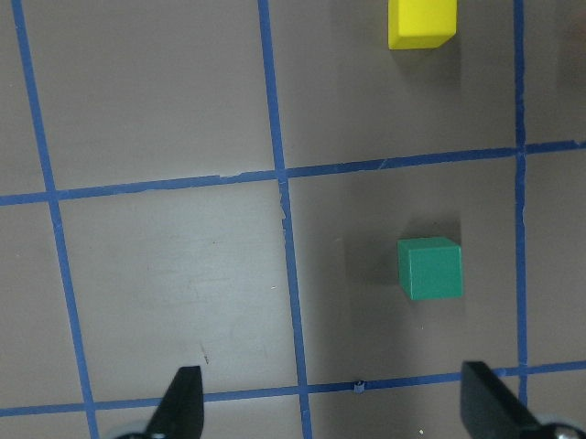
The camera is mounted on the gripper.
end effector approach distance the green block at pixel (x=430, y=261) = 236 millimetres
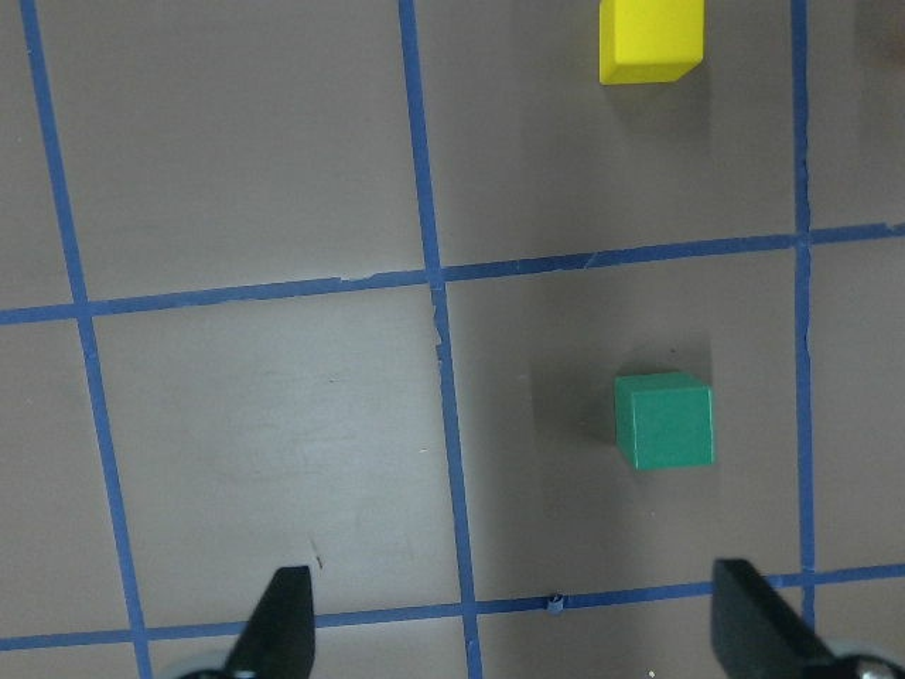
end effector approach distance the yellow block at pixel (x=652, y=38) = 230 millimetres
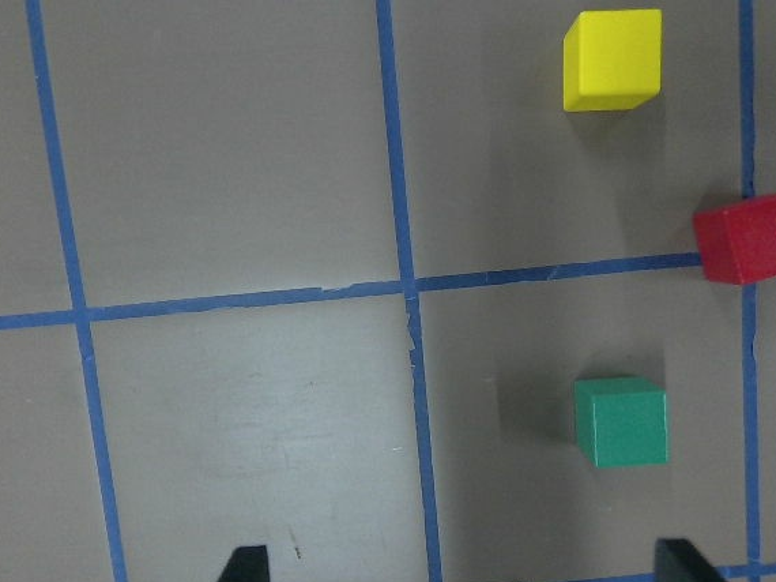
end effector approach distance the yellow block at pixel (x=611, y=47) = 247 millimetres
